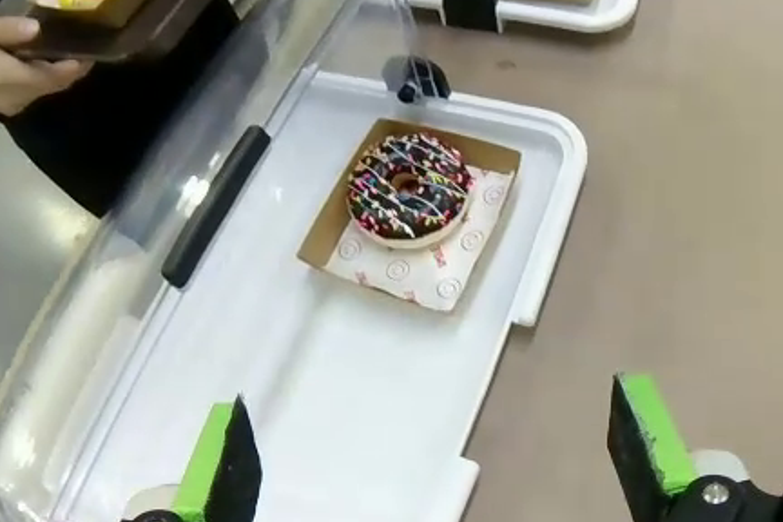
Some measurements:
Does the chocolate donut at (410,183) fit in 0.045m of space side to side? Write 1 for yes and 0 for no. 0
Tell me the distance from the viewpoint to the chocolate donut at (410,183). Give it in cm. 49.6
